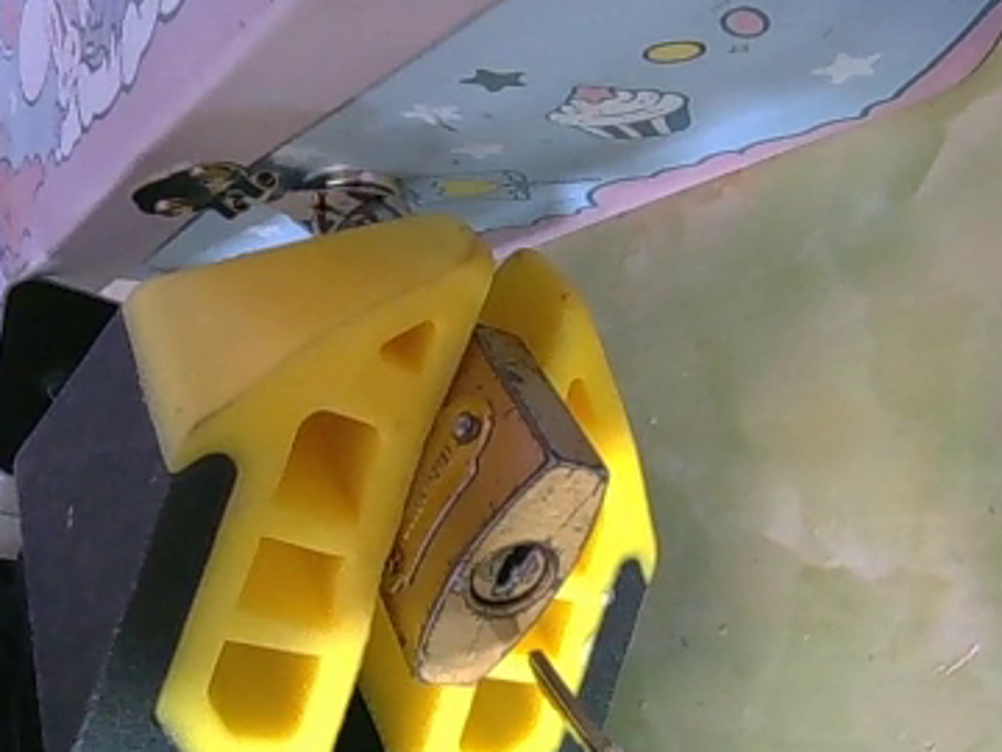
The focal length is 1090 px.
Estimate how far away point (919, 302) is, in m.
0.131
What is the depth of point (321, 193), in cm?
14.9
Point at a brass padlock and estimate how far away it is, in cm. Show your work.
Pixel: (488, 527)
Opposite edges: (425, 681), (553, 382)
Apparent span = sqrt((553 - 425)**2 + (681 - 382)**2) = 325 px
Physical span ~ 3.3 cm
Distance from the camera = focal length * physical span / apparent span = 1090 * 3.3 / 325 = 11.1 cm
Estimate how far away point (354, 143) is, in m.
0.132
